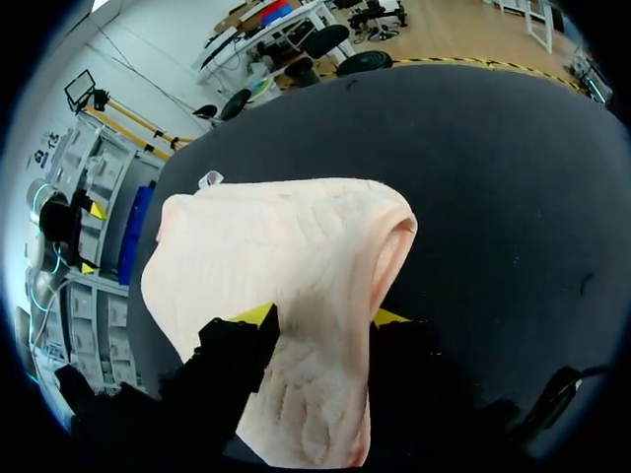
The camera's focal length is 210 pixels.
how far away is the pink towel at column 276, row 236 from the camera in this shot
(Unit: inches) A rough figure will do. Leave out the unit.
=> 5
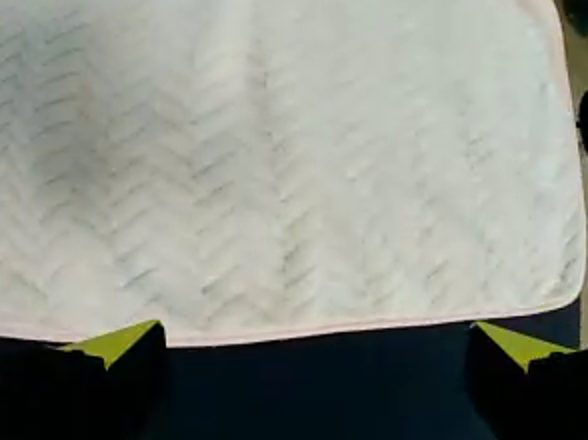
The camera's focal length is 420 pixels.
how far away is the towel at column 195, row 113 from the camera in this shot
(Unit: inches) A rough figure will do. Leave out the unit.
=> 10
